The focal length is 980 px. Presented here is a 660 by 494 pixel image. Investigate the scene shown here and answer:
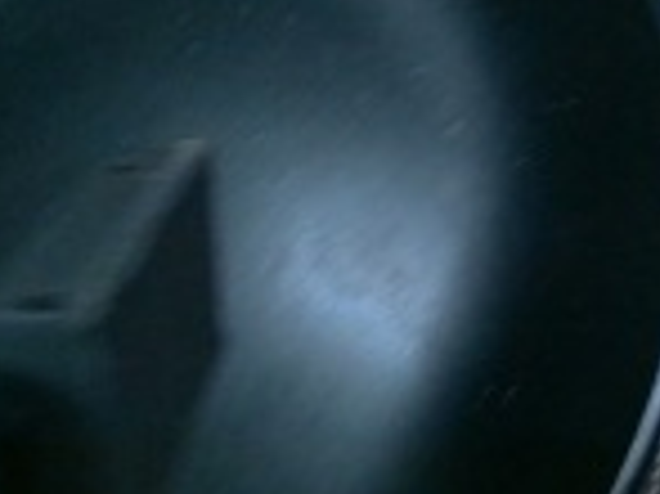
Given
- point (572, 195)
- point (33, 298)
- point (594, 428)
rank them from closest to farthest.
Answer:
point (33, 298), point (594, 428), point (572, 195)

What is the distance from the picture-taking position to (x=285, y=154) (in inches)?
6.67

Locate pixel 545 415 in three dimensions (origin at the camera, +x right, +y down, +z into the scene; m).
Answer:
(0.028, 0.021, 0.124)

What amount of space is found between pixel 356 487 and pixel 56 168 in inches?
3.37

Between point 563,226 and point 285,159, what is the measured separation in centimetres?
5.3

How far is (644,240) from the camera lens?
0.125 meters

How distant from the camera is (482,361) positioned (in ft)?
0.449

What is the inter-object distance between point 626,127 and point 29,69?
12.1cm

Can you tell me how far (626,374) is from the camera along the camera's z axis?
0.117 m

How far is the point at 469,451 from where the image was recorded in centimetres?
12.9

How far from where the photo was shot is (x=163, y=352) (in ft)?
0.279

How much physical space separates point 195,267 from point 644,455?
0.055 m

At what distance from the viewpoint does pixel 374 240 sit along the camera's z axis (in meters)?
0.156

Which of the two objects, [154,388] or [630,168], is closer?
[154,388]

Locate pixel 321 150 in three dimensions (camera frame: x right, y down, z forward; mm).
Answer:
(-1, -17, 167)

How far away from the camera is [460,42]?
0.166m

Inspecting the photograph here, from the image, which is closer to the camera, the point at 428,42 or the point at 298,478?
the point at 298,478
